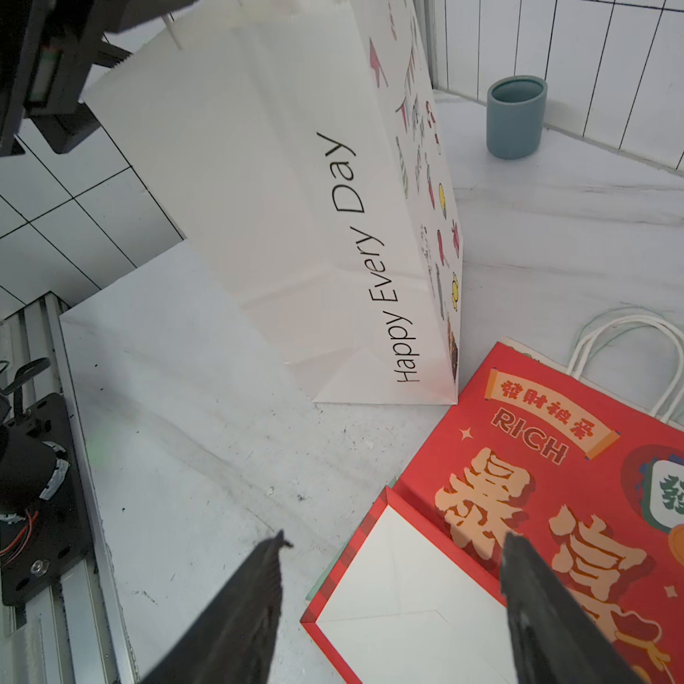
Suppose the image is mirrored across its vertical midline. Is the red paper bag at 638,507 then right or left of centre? left
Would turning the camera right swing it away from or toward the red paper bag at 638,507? toward
